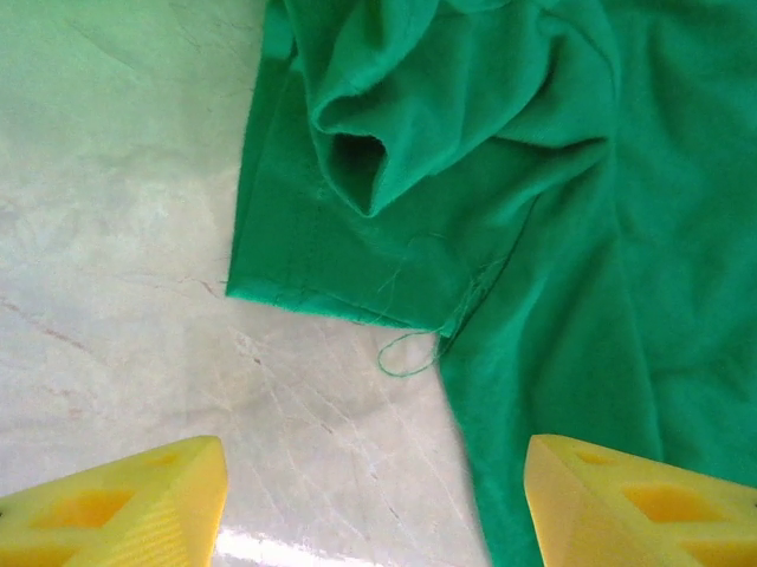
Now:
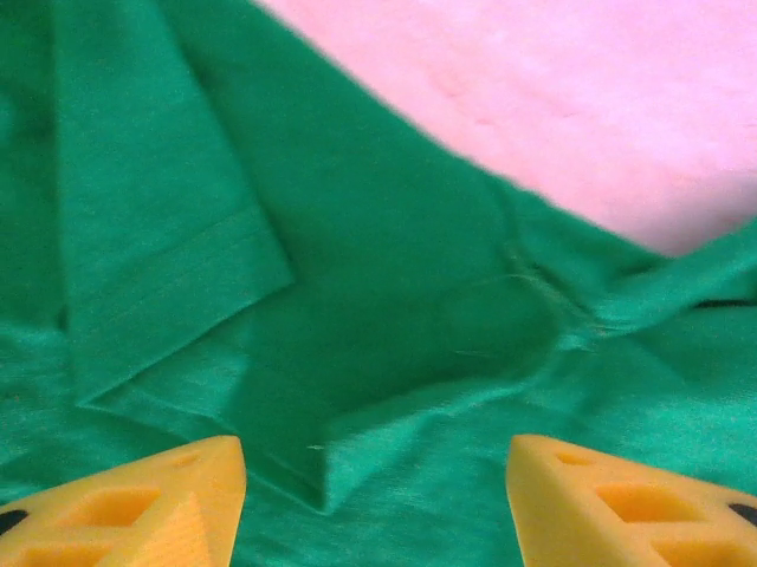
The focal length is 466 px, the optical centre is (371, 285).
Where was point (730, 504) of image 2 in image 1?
on the gripper
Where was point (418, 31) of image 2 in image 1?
out of view
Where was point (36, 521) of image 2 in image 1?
on the gripper
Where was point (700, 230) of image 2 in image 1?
out of view
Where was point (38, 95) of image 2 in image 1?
out of view
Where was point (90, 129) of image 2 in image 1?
out of view
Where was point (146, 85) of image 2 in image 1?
out of view
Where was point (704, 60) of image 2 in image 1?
out of view
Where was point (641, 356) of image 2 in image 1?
out of view
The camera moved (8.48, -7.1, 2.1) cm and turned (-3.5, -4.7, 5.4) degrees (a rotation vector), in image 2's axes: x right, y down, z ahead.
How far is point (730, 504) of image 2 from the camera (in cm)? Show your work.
In image 1: it moves with the camera, so can't triangulate
Estimated depth ≈ 6.2 cm
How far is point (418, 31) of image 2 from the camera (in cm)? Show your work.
In image 1: out of view, so can't triangulate
Estimated depth ≈ 12.9 cm
